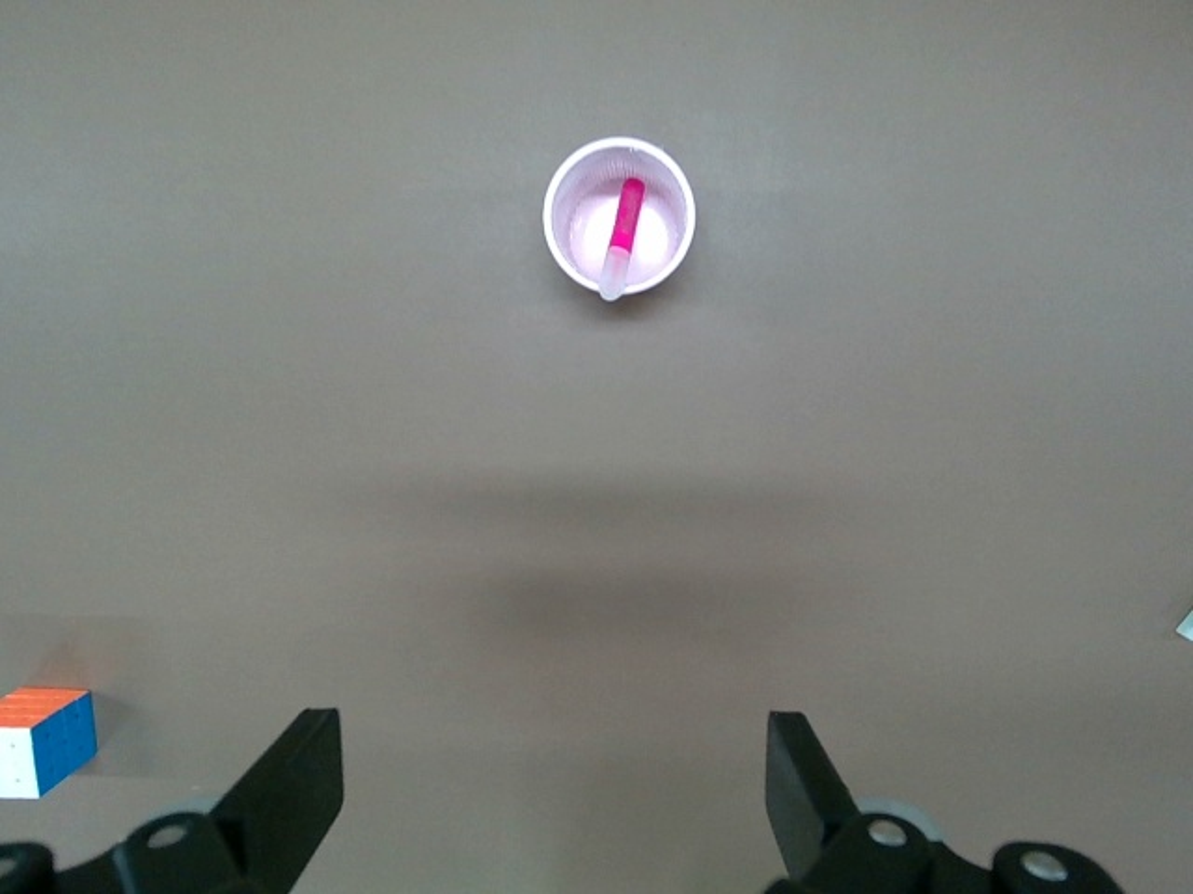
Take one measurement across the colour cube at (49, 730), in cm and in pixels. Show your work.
Real size ≈ 7.9 cm
Endpoints: (49, 688), (49, 790)
Size in the image = 790 - 688 = 102 px
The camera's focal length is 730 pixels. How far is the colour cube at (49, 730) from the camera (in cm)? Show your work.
Depth = focal length × real size / size in the image = 730 × 7.9 / 102 = 56.5 cm
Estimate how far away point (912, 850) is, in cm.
10.0
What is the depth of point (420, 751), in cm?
59.8
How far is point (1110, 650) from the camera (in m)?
0.561
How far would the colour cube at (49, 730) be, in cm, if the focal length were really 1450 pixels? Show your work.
Depth = focal length × real size / size in the image = 1450 × 7.9 / 102 = 112.3 cm
